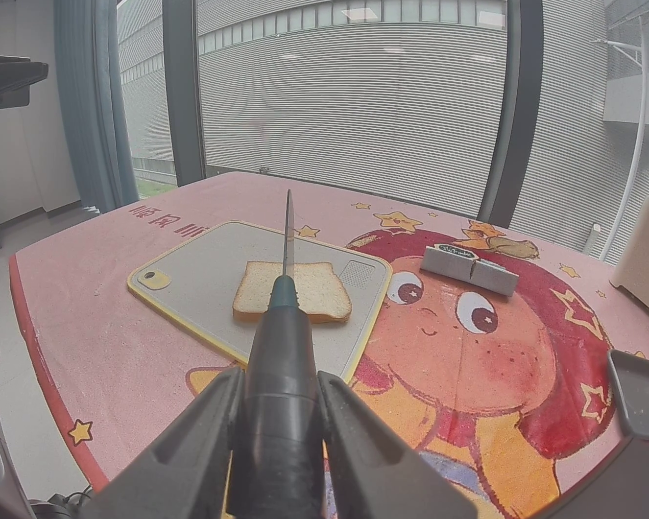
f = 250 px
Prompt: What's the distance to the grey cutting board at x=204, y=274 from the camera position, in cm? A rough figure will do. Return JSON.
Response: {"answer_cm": 26}

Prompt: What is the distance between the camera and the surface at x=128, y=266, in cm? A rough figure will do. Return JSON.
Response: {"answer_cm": 26}

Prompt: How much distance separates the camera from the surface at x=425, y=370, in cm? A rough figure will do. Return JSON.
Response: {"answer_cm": 19}

